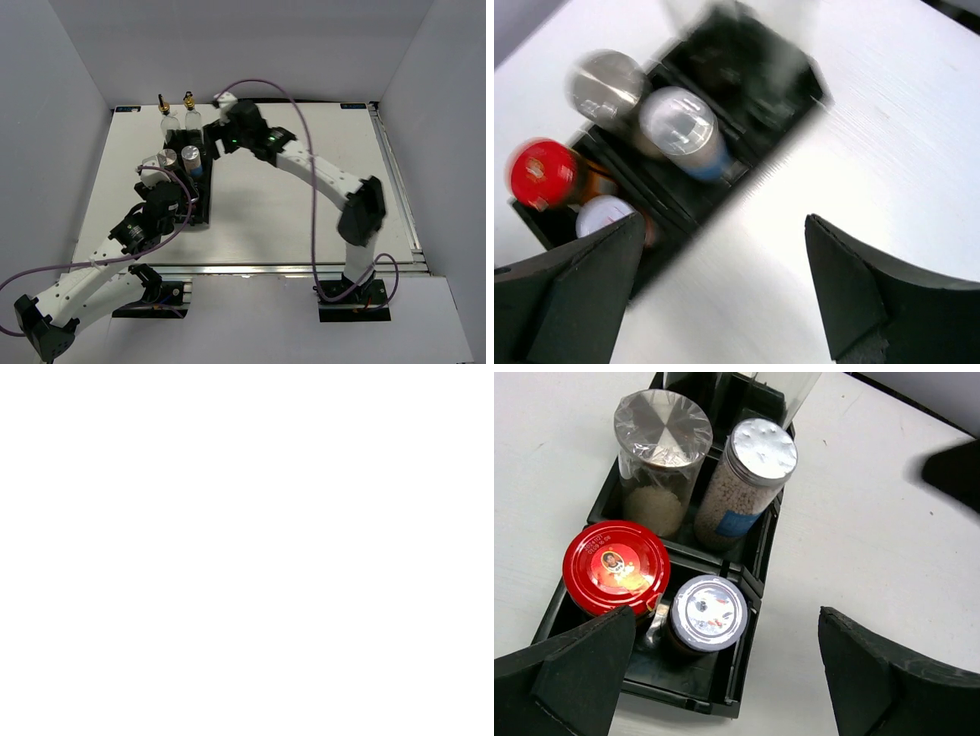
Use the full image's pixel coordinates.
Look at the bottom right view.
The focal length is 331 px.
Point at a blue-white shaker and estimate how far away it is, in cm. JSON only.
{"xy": [755, 465], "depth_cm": 24.2}
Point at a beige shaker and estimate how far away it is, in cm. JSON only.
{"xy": [661, 432], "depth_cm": 22.7}
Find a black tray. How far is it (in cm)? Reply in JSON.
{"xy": [686, 681], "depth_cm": 32.8}
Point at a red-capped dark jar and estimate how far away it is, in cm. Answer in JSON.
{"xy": [616, 566], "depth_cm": 20.7}
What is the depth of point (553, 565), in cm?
32.8
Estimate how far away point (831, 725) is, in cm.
36.3
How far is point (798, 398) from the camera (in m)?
0.32
